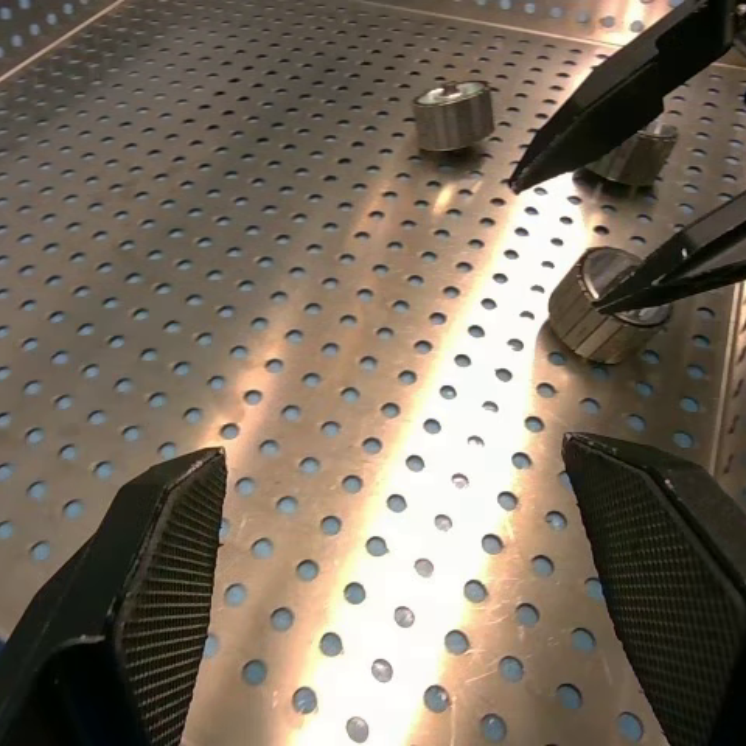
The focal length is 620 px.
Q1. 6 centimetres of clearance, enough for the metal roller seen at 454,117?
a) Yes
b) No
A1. a

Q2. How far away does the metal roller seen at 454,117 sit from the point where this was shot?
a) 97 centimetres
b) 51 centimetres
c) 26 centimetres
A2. c

